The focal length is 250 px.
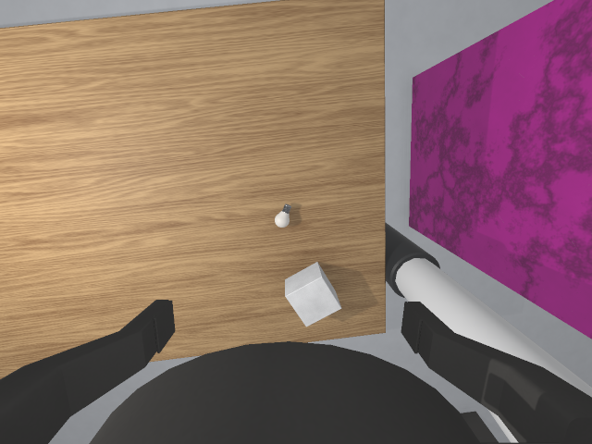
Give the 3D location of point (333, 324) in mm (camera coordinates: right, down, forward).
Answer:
(71, 194, 478)

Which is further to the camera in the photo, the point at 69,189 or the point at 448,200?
the point at 448,200

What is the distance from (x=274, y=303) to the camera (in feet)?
1.506

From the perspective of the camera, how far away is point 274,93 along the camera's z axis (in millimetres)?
362

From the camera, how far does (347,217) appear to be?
420 millimetres

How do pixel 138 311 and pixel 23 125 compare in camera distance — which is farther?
pixel 138 311

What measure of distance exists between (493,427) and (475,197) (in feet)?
5.335

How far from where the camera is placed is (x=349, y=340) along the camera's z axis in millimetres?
1235

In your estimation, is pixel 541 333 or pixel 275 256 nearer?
pixel 275 256

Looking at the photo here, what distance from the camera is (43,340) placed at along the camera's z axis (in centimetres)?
45.7

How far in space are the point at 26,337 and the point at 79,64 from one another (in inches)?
18.76

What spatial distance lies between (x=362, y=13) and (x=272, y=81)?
149mm

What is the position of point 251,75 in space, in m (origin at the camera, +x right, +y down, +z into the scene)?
(-0.063, -0.206, 0.354)

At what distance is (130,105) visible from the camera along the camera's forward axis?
0.357m

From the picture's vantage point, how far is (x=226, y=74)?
0.352 m

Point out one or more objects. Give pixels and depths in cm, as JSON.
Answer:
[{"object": "box", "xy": [311, 294], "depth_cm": 39.5}, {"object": "bulb", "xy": [283, 216], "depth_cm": 39.2}]

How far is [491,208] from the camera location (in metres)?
0.626

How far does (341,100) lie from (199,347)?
19.61 inches
